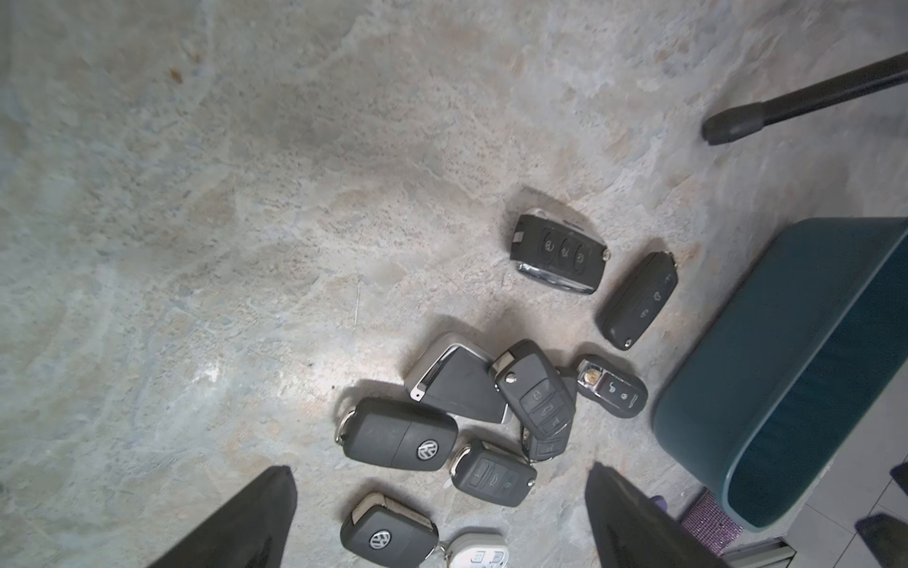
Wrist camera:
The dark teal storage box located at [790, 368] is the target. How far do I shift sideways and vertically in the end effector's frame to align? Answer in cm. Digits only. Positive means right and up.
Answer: 23.2, -4.6
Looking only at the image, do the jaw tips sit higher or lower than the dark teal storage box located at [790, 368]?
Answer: lower
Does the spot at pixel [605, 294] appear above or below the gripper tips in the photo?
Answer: above
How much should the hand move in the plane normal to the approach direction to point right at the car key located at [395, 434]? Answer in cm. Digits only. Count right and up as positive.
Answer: -2.5, -4.9
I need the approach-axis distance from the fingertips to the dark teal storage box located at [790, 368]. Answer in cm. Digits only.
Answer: 10.6
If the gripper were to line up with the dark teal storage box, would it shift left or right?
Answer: right
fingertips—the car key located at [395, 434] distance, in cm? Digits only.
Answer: 7.9
